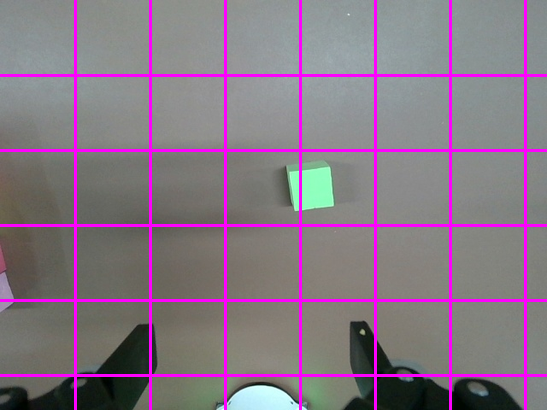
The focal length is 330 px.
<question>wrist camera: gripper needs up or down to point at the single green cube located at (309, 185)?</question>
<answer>up</answer>
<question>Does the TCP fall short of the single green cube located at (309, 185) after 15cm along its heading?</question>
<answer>yes</answer>
